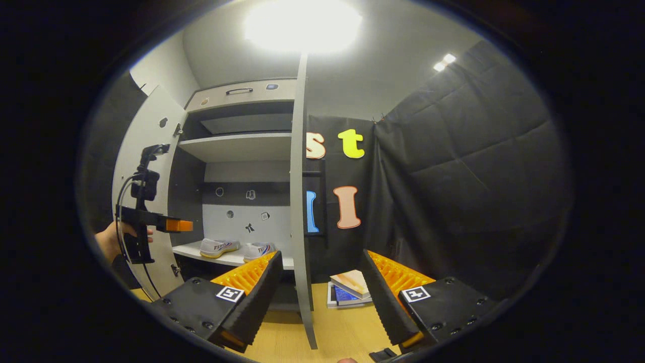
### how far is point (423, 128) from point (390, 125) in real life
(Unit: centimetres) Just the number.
38.8

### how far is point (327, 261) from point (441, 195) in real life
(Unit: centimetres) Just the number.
88.7

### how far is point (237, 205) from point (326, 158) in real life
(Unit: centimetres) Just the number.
77.7

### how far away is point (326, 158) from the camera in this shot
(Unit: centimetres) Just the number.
123.2

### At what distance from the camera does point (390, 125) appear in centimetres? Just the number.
111.4

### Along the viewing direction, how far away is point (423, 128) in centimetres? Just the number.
76.3

